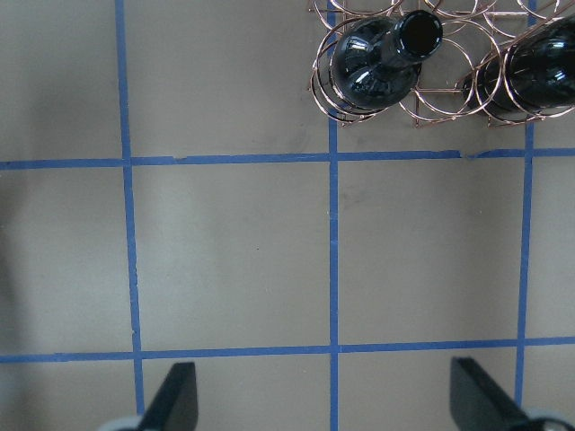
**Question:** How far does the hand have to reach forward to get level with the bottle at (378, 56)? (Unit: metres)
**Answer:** Still 0.154 metres.

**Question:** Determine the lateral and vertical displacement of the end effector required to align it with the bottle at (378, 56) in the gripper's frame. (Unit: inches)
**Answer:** Shift 2.0 inches right and 6.1 inches up.

